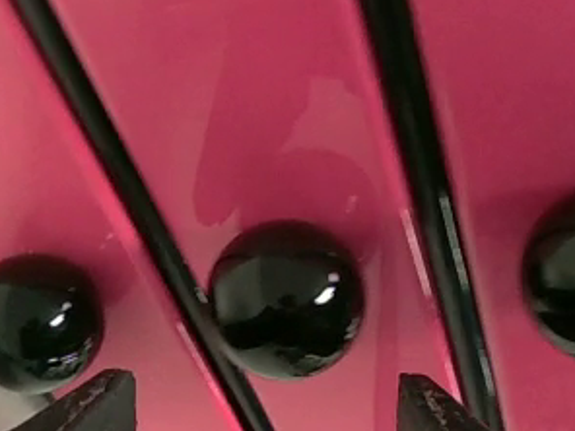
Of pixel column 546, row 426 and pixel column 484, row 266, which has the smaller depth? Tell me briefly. Pixel column 484, row 266 is closest.
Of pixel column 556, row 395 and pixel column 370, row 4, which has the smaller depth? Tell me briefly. Pixel column 370, row 4 is closest.
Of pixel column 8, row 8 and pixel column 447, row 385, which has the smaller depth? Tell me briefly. Pixel column 8, row 8 is closest.
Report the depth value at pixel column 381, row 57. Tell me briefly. Close to 12.5 cm.
